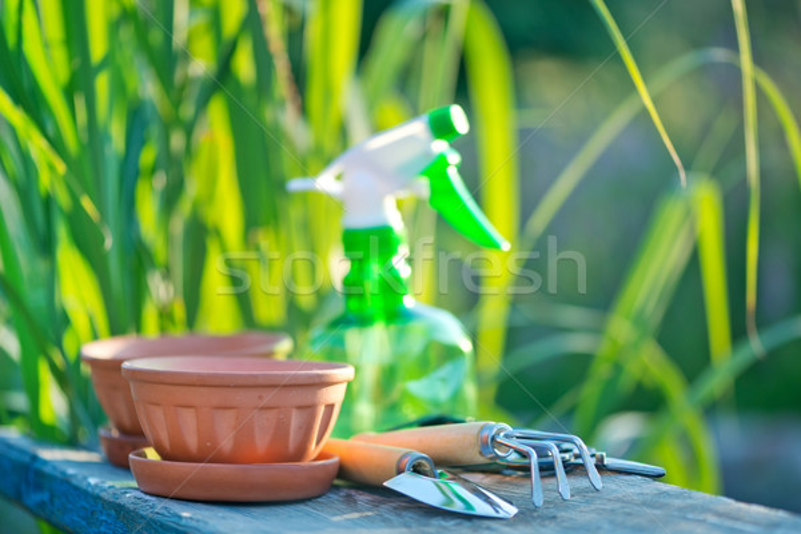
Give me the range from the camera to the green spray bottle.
0.885 m

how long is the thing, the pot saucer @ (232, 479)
0.113 m

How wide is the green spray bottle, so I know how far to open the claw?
0.111 m

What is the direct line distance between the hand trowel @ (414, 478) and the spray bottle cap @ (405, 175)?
0.233 m

